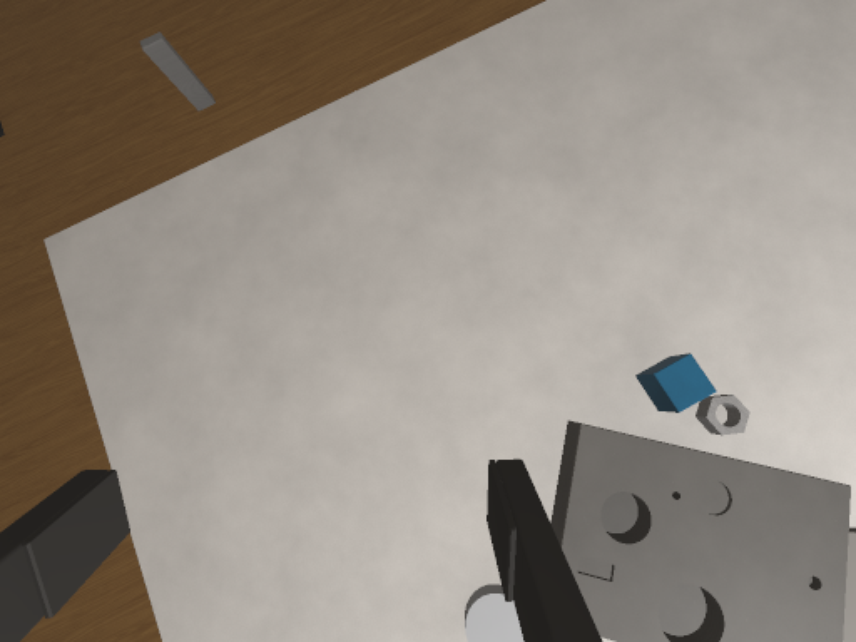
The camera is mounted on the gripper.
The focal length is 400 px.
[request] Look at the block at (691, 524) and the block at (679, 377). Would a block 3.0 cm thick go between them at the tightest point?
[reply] No
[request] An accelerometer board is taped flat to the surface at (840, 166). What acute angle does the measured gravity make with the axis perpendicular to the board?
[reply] 0°
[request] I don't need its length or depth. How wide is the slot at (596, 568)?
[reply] 1.0 cm
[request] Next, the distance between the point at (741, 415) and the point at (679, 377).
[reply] 5.5 cm
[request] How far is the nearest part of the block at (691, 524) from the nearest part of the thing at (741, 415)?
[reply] 1.4 cm
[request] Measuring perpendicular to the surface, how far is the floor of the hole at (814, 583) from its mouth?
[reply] 0.6 cm
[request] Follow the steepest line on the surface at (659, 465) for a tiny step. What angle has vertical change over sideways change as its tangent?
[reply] 0°
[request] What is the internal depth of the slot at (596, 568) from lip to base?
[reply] 0.3 cm
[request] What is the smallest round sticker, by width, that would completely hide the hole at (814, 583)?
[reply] 0.8 cm
